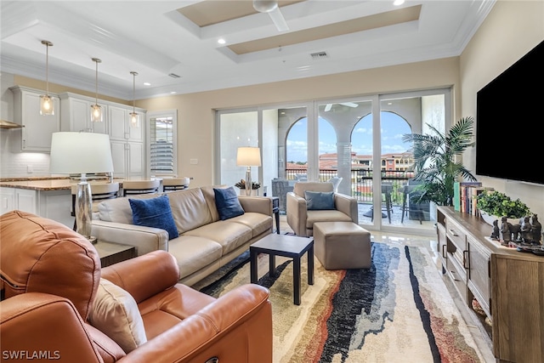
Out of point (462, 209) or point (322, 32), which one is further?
point (322, 32)

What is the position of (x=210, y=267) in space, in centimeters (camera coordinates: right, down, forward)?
(-55, 76, 234)

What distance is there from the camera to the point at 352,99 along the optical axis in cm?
466

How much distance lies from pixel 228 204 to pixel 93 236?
1573 millimetres

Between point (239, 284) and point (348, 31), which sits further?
point (348, 31)

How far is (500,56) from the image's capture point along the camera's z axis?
2.55 meters

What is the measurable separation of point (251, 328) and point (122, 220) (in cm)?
173

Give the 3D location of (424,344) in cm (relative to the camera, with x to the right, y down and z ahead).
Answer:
(96, 103, 166)

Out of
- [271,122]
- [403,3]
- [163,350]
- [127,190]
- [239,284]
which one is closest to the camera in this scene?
[163,350]

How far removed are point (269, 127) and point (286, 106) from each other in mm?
539

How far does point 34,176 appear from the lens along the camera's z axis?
4836 millimetres

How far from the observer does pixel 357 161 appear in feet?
15.4

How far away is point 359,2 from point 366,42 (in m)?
1.07

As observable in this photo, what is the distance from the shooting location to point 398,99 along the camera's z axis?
4426 millimetres

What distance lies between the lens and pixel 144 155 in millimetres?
6414

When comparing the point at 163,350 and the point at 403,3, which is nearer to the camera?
the point at 163,350

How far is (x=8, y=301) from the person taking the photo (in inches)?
21.4

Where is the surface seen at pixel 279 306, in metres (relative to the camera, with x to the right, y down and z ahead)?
(0.06, 1.00, 2.10)

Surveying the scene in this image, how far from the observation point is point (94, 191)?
3.10 metres

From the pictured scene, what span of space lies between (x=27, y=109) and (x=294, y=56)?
4626 mm

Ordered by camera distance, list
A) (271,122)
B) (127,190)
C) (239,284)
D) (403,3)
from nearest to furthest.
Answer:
(239,284) → (403,3) → (127,190) → (271,122)

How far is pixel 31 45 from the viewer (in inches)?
147

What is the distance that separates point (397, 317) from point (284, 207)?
11.7 ft
